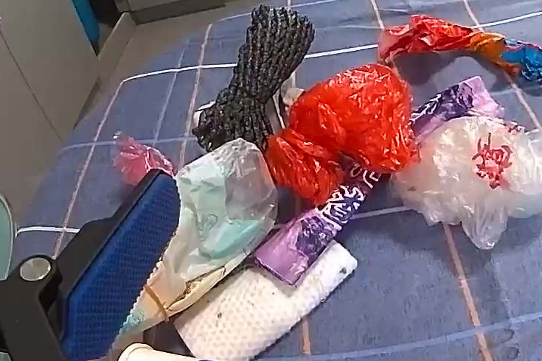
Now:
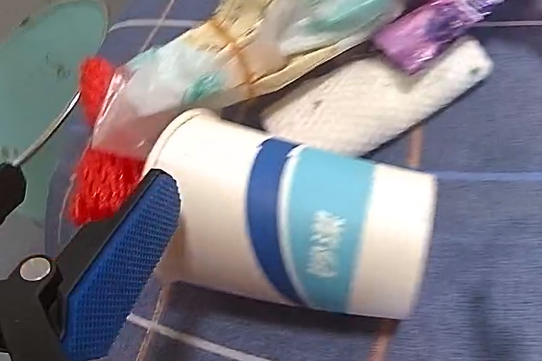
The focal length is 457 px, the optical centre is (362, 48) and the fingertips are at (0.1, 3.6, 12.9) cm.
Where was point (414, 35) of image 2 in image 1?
[288, 251]
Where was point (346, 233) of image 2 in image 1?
out of view
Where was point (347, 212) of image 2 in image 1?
out of view
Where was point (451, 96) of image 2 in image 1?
[328, 292]
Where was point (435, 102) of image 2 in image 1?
[315, 299]
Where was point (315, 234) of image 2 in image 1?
out of view
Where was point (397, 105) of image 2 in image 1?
[285, 308]
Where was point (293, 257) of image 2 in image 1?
out of view
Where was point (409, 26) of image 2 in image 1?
[283, 243]
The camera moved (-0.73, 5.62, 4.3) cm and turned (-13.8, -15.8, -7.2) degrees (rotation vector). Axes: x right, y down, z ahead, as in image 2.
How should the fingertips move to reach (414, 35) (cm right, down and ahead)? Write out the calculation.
Match in image 1: (288, 251)
Lens distortion: too large to triangulate
Estimated depth ≈ 20.8 cm
Right of the camera = (x - centre x) · depth / focal length = (414 - 362) · 20.8 / 457 = 2.4 cm
Down from the camera = (y - centre y) · depth / focal length = (35 - 48) · 20.8 / 457 = -0.6 cm
Offset = (right, down, depth) - fingertips = (2.4, -0.6, 20.8) - (0.1, 3.6, 12.9) = (2.3, -4.2, 7.9) cm
Between the fingers? no
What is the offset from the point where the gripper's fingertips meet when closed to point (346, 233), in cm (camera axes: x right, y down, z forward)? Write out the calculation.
Match in image 1: out of view, so can't triangulate
Estimated depth ≈ 12.3 cm
Right of the camera ≈ -0.5 cm
Down from the camera ≈ 5.3 cm
Offset = (right, down, depth) - fingertips = (-0.5, 5.3, 12.3) - (0.1, 3.6, 12.9) = (-0.6, 1.7, -0.6) cm
Between the fingers? maybe
